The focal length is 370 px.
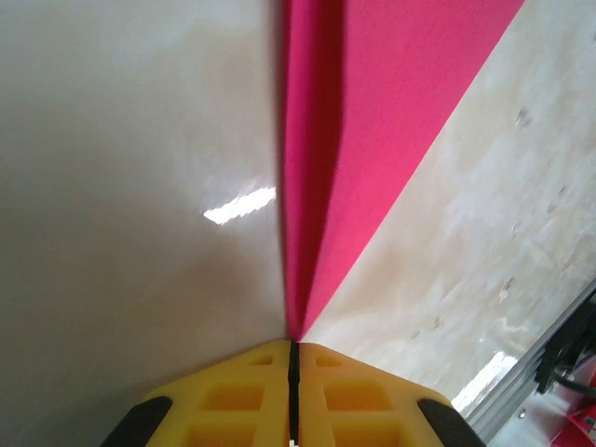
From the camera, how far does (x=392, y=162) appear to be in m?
0.088

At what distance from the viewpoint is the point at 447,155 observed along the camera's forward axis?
0.344ft

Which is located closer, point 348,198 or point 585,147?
point 348,198

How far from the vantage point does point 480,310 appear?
0.565ft

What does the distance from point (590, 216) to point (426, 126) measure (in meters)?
0.217

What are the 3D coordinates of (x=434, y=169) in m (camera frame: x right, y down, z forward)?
(0.040, -0.016, 0.104)

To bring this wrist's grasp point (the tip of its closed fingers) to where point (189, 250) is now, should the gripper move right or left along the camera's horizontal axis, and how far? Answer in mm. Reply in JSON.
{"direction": "left", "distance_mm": 19}

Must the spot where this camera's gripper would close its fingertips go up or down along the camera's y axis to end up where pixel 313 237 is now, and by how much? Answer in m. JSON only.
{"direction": "up", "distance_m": 0.032}

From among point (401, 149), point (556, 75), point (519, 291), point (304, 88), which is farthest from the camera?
point (519, 291)

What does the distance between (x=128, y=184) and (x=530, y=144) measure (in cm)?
14.3

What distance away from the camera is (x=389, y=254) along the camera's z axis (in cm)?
10.6

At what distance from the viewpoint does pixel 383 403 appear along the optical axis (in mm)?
67

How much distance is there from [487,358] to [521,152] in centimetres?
13.4

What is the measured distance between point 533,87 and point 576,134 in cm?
6.4

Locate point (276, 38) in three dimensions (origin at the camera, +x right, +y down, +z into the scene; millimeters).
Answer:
(-3, -31, 60)

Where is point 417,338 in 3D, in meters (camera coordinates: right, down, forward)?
(0.048, 0.043, 0.140)

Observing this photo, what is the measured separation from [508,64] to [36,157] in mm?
120

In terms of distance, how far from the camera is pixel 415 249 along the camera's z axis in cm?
11.4

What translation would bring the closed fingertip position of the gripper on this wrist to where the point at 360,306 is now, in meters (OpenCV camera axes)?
(0.019, -0.011, 0.013)

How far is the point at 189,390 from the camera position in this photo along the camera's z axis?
6.7cm

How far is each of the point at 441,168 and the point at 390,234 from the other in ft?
0.082

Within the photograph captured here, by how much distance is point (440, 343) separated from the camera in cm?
15.7

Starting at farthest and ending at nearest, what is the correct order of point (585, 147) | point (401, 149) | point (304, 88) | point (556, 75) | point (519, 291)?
point (519, 291), point (585, 147), point (556, 75), point (401, 149), point (304, 88)

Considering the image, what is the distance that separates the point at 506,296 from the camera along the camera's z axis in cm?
18.9

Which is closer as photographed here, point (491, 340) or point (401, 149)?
point (401, 149)

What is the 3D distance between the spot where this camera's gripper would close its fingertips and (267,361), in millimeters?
15

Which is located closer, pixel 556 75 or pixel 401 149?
pixel 401 149
